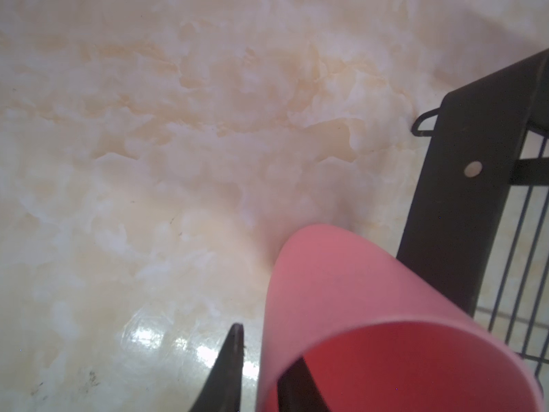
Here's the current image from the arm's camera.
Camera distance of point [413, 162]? Approximately 18.5 centimetres
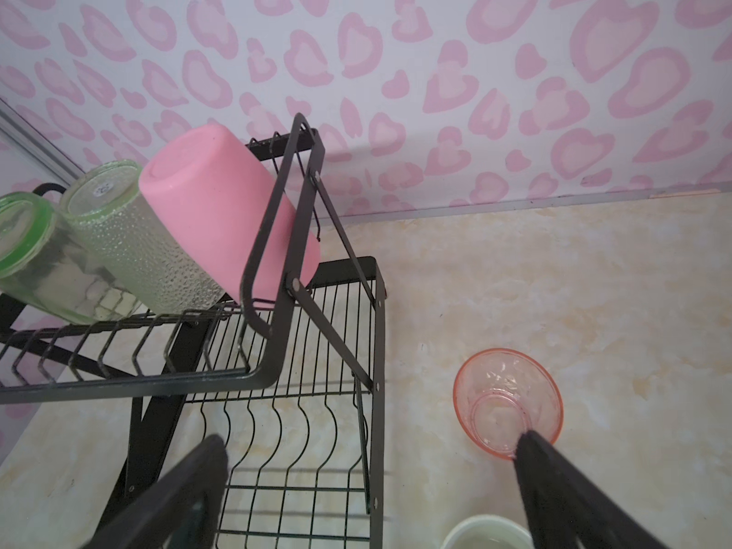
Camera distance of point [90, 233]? Approximately 18.9 centimetres
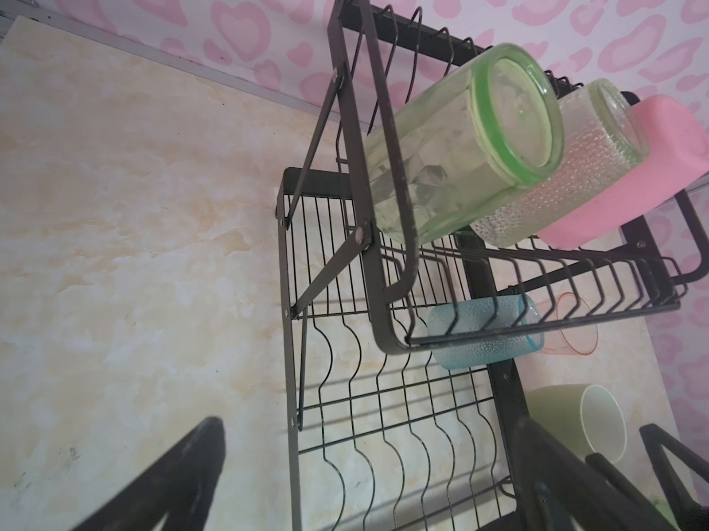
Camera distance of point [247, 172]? Approximately 39.9 centimetres
